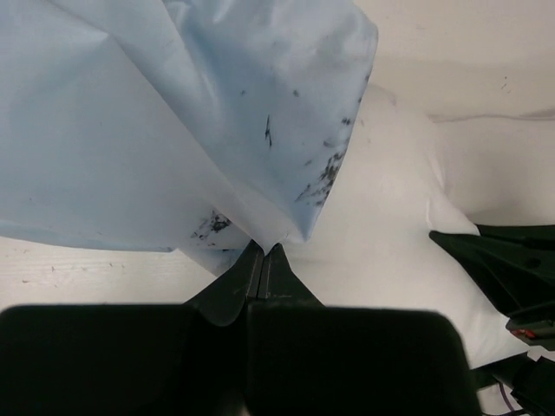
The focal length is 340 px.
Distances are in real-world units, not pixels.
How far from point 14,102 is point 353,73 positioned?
248mm

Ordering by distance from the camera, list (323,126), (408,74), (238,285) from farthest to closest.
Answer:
(408,74) > (323,126) > (238,285)

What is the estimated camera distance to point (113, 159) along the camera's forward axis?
25.6 cm

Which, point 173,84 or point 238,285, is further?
point 173,84

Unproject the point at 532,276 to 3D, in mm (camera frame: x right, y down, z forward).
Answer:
(167, 42, 220)

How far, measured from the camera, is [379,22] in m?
0.387

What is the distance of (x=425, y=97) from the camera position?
0.432m

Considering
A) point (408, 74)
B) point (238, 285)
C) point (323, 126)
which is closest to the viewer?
point (238, 285)

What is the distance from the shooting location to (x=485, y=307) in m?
0.282

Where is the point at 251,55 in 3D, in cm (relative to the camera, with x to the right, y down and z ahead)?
(-1.9, -11.0, 23.9)

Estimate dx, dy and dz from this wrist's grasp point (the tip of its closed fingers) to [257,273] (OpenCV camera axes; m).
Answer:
(0.000, 0.002, -0.046)

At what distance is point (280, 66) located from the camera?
234mm

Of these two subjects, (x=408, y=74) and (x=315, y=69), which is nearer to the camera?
(x=315, y=69)

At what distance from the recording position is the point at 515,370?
22.29 inches

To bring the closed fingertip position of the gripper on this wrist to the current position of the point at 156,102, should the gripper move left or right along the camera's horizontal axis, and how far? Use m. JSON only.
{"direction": "left", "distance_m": 0.080}

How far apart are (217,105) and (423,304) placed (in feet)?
0.725

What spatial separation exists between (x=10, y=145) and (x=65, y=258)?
0.120 metres

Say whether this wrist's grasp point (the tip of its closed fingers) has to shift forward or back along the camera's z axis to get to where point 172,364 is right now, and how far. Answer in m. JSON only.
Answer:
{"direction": "back", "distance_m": 0.115}

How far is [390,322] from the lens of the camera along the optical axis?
3.3 centimetres

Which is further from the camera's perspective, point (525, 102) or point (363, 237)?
point (525, 102)

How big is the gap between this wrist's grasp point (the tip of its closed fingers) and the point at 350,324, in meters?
0.117

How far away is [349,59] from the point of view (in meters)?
0.237

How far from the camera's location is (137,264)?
1.152 feet

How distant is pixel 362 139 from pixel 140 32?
0.180m

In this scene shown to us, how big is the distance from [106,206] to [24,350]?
26.4 centimetres

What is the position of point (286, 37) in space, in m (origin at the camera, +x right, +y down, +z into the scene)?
(0.006, -0.123, 0.239)
